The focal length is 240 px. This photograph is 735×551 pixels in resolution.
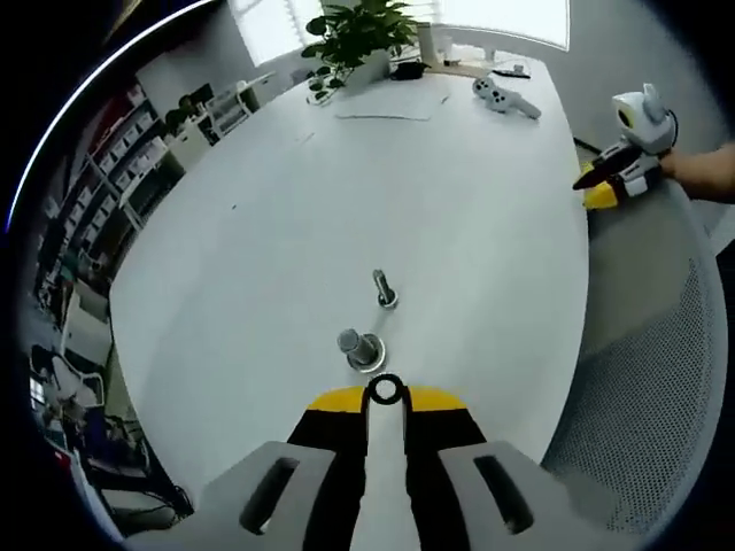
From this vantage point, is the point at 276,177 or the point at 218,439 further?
the point at 276,177

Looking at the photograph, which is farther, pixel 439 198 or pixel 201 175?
pixel 201 175

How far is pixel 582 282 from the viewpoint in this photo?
21.4 centimetres

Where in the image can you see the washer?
(386,392)

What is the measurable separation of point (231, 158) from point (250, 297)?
53.6 cm

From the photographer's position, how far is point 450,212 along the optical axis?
0.296 m

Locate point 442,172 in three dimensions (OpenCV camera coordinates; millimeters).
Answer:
(95, -162, 336)

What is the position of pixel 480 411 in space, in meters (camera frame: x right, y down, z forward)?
(0.092, 0.122, 0.185)

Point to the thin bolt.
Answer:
(385, 289)

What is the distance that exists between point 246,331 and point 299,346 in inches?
3.37

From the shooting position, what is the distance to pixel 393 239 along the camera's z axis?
293 millimetres

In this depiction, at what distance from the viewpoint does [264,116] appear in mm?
703

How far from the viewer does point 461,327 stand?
0.228 meters

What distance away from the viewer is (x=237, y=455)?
196 mm

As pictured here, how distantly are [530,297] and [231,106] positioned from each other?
126.82 inches

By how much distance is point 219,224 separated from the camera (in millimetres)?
397

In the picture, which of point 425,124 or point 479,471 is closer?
point 479,471

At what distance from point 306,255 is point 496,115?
51.0 centimetres

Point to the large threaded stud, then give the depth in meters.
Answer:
(358, 348), 0.174 meters

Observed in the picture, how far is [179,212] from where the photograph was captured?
0.491 meters
